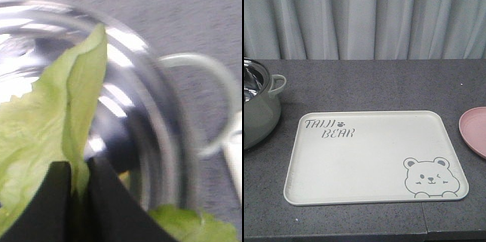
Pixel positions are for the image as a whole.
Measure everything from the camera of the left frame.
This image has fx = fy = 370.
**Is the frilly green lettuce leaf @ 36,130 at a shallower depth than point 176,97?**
yes

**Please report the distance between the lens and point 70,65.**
112 mm

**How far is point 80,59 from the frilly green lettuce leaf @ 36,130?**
28 mm

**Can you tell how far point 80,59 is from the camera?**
113 mm

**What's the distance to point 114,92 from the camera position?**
282 mm

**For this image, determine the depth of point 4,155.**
124 mm

